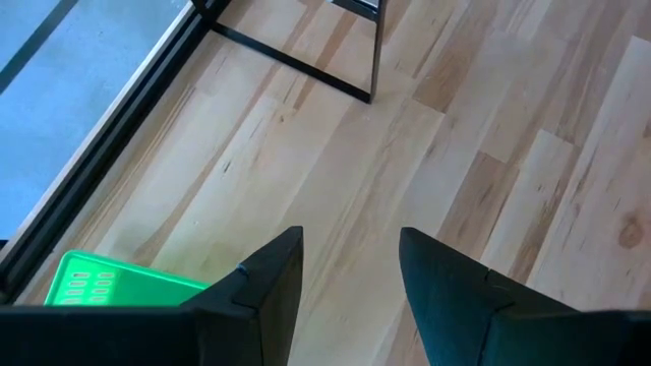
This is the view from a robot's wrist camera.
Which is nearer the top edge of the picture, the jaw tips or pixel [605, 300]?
the jaw tips

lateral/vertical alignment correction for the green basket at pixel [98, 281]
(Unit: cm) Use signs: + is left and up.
[+21.6, -12.4]

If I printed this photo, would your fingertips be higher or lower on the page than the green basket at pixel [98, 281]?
higher

